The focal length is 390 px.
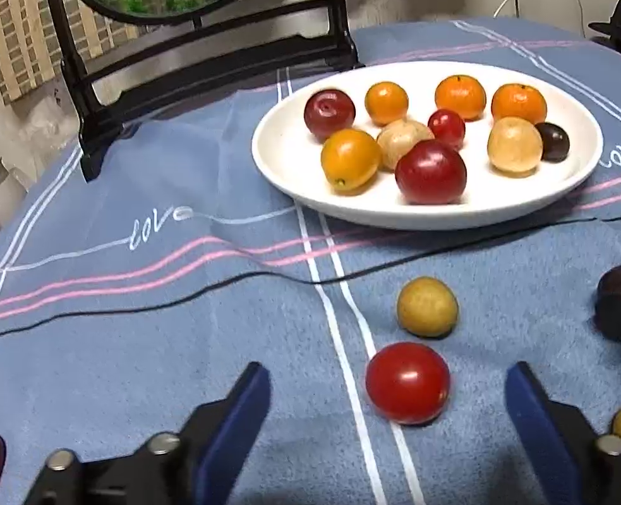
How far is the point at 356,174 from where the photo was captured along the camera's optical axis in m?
0.230

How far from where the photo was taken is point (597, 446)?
57 mm

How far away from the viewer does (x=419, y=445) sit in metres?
0.131

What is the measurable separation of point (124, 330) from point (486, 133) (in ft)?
0.964

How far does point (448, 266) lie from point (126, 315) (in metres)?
0.190

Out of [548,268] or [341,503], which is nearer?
[341,503]

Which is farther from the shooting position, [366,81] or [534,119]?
[366,81]

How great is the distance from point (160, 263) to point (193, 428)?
0.178 m

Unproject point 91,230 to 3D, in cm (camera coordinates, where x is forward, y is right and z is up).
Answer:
(30.5, -19.5, 2.0)

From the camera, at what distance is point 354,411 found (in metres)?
0.148

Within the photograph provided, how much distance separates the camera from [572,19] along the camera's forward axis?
0.940 meters

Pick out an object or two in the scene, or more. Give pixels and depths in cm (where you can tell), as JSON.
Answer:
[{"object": "red tomato", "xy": [407, 382], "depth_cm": 12.8}, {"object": "white plate", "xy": [576, 165]}, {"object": "yellow-green fruit", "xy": [427, 307], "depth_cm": 15.5}]

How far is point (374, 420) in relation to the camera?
143mm

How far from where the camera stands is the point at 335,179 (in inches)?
9.17

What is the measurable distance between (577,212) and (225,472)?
234mm

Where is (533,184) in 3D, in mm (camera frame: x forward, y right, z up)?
(218, 142, 46)

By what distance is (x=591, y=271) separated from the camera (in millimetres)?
163
